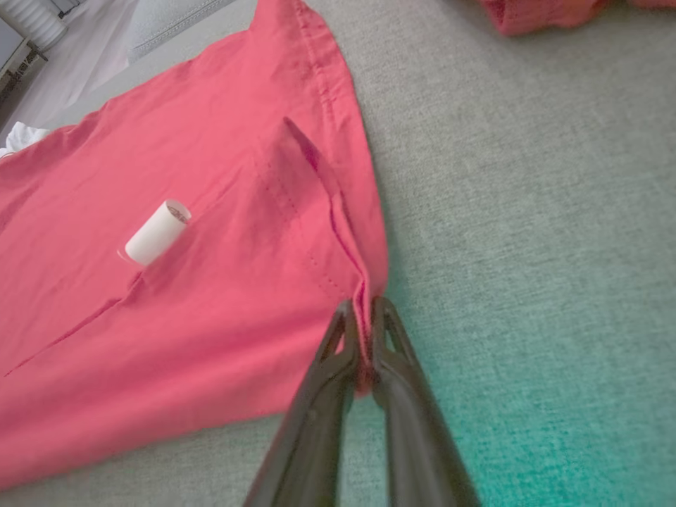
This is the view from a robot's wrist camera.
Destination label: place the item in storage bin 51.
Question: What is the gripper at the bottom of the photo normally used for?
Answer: It is normally used for grasping and holding objects.

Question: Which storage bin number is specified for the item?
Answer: The item is to be placed in storage bin 51.

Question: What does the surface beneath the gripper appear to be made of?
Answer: It appears to be made of woven fabric.

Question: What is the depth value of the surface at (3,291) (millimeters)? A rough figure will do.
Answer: 212mm

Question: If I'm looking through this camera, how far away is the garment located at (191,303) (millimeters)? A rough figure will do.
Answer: 142mm

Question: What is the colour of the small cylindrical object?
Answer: White.

